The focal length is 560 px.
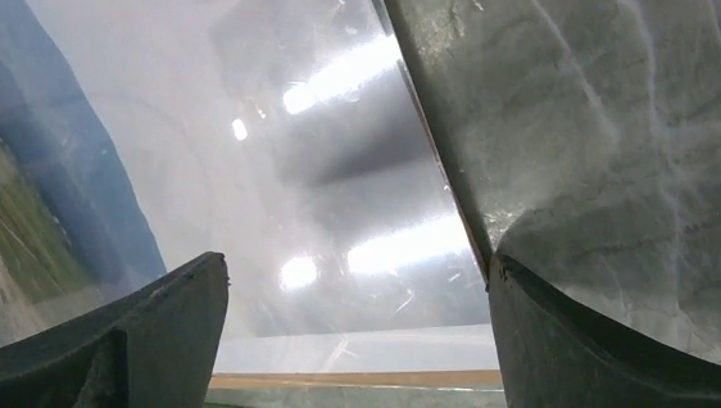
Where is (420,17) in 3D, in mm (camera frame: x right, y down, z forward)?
(14, -43, 128)

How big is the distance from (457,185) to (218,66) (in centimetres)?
7.5

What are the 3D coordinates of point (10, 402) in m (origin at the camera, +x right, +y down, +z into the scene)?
(-0.039, 0.022, 0.063)

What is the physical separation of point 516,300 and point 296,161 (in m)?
0.07

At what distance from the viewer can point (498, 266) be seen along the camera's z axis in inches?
5.43

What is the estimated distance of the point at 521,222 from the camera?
14.1cm

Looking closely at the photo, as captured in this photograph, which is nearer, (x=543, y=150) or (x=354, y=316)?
(x=543, y=150)

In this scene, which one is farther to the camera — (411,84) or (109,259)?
(109,259)

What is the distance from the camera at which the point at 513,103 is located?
0.420ft

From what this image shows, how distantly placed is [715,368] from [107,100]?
0.598ft

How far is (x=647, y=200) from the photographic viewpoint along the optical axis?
12.4 cm

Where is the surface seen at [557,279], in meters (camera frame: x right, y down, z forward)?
(0.051, 0.020, 0.144)

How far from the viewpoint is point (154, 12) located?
6.26 inches

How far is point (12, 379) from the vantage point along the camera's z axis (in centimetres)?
6.7

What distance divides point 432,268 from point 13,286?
23.9 centimetres

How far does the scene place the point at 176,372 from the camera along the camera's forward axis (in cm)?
11.3

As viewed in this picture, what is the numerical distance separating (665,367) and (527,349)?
3.6cm

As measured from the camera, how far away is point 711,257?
12.3cm

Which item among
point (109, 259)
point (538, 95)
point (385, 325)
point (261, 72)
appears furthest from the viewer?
point (109, 259)

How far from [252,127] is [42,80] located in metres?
0.09

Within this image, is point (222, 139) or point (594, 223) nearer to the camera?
point (594, 223)

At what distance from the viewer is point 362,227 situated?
162mm

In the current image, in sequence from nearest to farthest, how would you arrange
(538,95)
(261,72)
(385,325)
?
(538,95) → (261,72) → (385,325)
